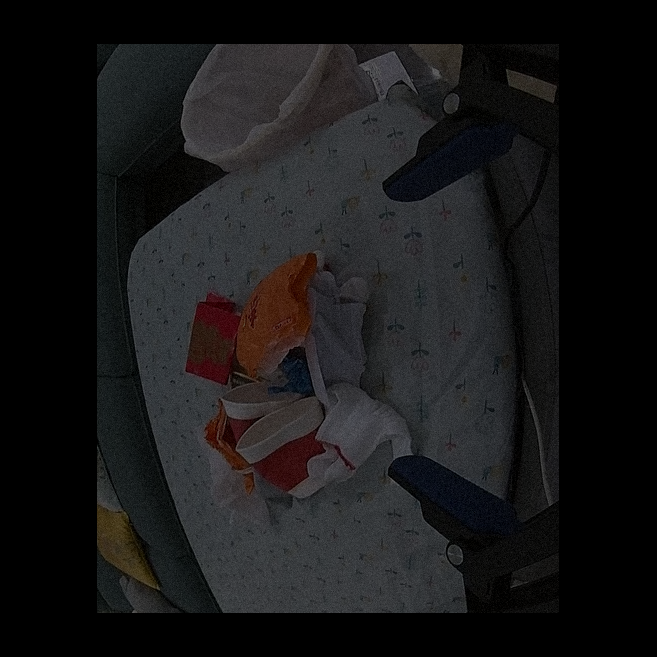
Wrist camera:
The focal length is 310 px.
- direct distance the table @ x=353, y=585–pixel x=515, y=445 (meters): 0.287
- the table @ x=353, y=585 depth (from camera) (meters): 0.314
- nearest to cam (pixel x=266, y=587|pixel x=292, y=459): pixel x=292, y=459
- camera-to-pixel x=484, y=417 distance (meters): 0.229
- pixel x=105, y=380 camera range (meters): 0.792
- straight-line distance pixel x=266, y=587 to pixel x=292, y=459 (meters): 0.383
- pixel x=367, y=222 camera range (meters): 0.265
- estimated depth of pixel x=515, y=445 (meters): 0.229
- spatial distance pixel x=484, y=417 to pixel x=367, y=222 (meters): 0.195
